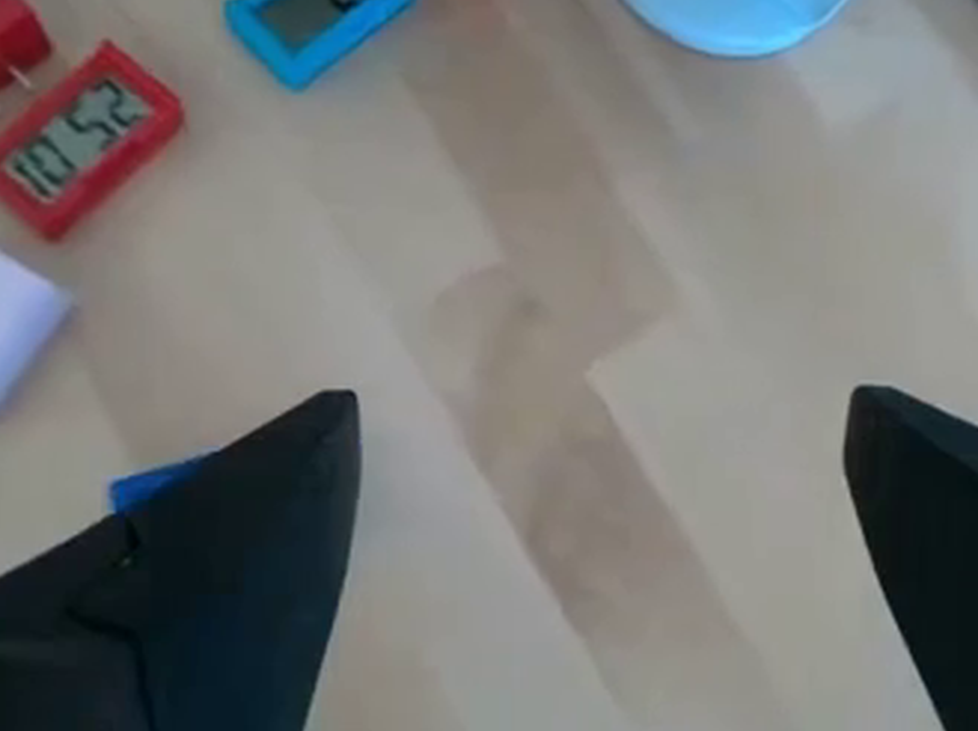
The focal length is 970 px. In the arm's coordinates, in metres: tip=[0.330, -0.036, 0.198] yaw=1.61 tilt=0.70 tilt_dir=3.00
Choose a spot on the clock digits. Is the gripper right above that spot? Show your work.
Clock digits: pixel (84, 132)
Where the gripper would land: (460, 535)
Error right in the picture ≈ -0.128 m
Error up in the picture ≈ 0.127 m
Picture right, in the arm's axes = (cos(yaw), sin(yaw)) = (cos(1.61), sin(1.61)) = (-0.039, 0.999)
Picture up, in the arm's axes = (-sin(yaw), cos(yaw)) = (-0.999, -0.039)
Move = error right × picture right + error up × picture up = -0.128 × (-0.039, 0.999) + 0.127 × (-0.999, -0.039) = (-0.122, -0.133) m
Goal = tip + move = (0.330, -0.036) + (-0.122, -0.133) = (0.208, -0.169) m
Distance to move = √((-0.122)² + (-0.133)²) = 0.180 m
Lined up (within 0.02 m)? 0.180 ≥ 0.02, so no
